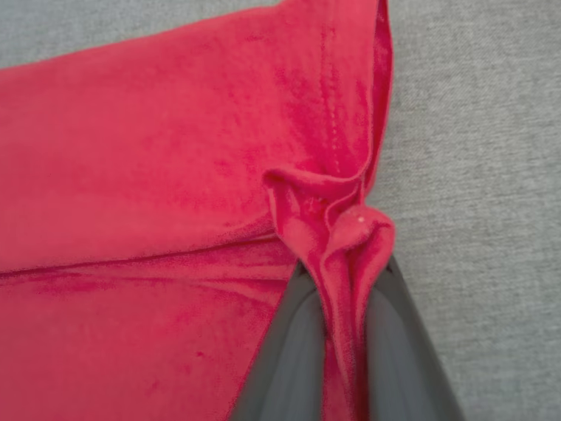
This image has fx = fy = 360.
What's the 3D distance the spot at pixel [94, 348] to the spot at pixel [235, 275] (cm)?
About 4.7 cm.
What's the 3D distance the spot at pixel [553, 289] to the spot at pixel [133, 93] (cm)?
About 14.9 cm.
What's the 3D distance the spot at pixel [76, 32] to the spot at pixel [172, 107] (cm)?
About 7.1 cm.
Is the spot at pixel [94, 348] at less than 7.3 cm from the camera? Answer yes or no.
No.
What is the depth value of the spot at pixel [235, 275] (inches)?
About 4.5 in.
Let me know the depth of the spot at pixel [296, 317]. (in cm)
About 7.2 cm.
